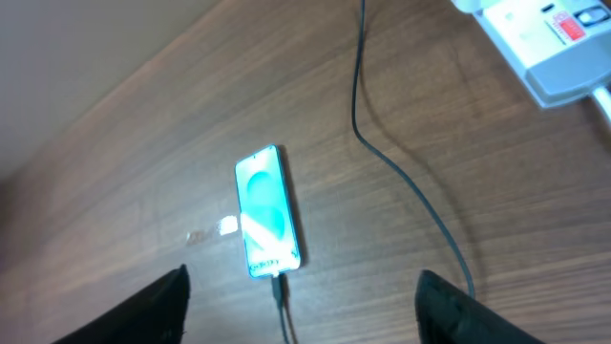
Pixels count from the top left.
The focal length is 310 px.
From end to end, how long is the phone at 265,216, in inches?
6in
